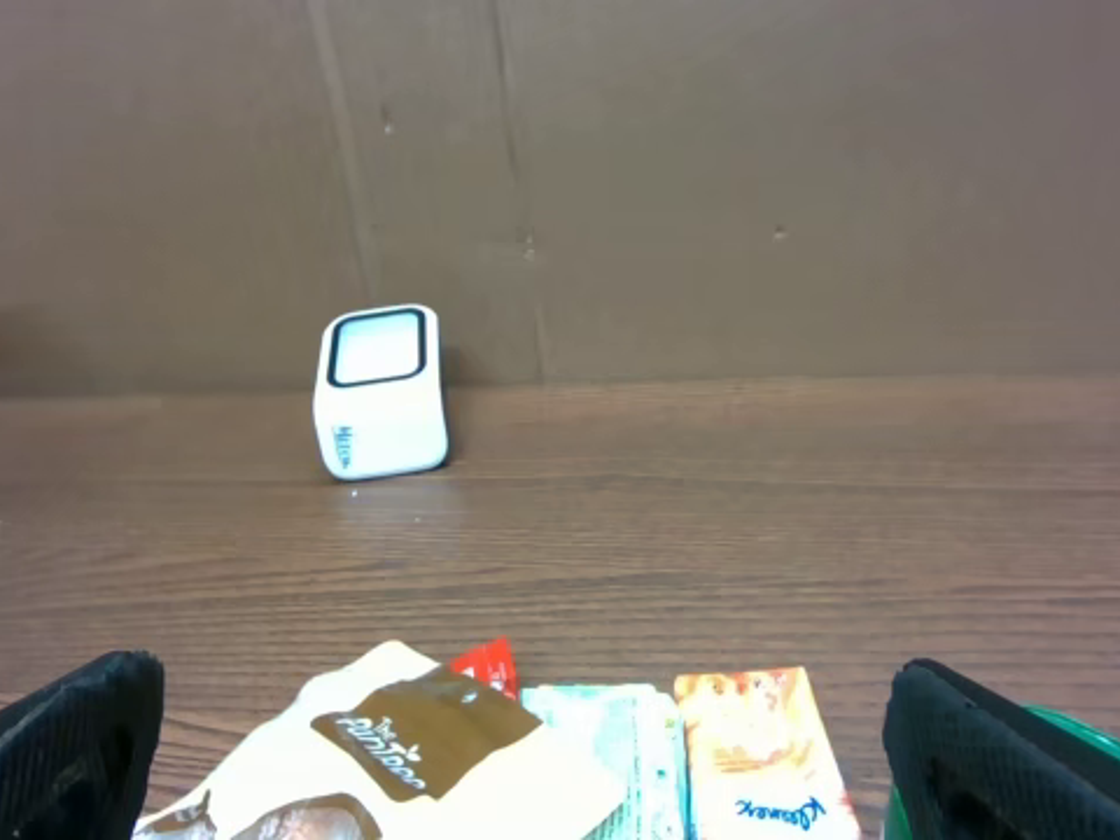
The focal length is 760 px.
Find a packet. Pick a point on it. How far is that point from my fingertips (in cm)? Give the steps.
Where the fingertips would meet: at (526, 694), depth ≈ 9.5 cm
Packet: at (764, 773), depth ≈ 25.8 cm
Ahead = object depth − fingertip depth = 25.8 − 9.5 = 16.3 cm
Right of the fingertips ≈ 8.1 cm
Down from the fingertips ≈ 8.8 cm
Total distance = √(ahead² + right² + down²) = √(16.3² + 8.1² + 8.8²) = 20.2 cm
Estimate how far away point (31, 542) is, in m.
0.521
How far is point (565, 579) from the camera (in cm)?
40.6
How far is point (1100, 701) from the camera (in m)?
0.293
